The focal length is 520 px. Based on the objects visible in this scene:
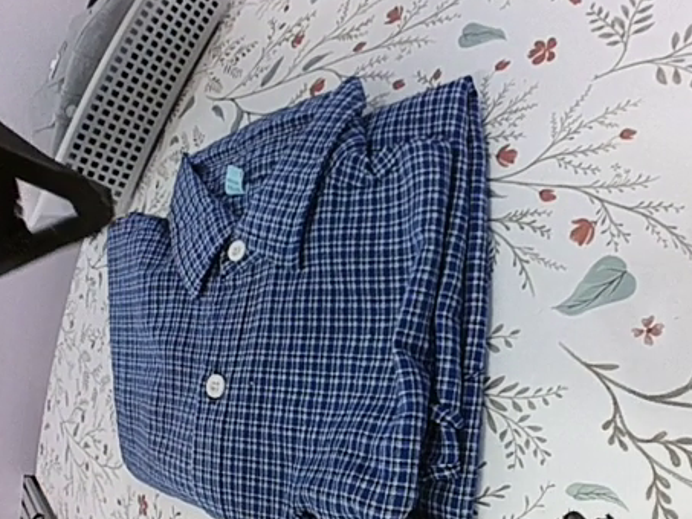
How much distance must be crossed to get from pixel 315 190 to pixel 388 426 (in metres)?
0.12

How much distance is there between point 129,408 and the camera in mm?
345

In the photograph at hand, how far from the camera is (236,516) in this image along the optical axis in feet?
0.78

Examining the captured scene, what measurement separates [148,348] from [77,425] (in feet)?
0.94

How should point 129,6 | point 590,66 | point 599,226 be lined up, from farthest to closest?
point 129,6 → point 590,66 → point 599,226

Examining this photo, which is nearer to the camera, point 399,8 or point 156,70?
point 399,8

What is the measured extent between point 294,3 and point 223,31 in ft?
0.42

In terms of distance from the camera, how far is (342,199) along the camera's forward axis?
10.05 inches

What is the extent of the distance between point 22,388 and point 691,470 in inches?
30.72

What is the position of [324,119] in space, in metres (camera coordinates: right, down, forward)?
(-0.012, -0.074, 0.272)

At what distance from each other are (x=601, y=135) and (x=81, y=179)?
8.22 inches

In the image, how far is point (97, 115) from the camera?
0.47m

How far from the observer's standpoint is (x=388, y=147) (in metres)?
0.25

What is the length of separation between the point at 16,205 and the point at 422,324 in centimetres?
17.9

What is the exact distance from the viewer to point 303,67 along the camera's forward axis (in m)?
0.38

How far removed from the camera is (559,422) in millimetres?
179

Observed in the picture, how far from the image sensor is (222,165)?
1.117 feet

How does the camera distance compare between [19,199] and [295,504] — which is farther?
[295,504]

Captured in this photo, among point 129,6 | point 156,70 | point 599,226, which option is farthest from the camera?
point 156,70

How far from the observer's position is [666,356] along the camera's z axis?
158 mm

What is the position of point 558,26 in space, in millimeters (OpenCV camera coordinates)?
(104, -119, 230)

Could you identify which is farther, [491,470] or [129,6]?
[129,6]

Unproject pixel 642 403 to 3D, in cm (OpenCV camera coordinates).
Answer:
(10.5, 5.1, 15.9)
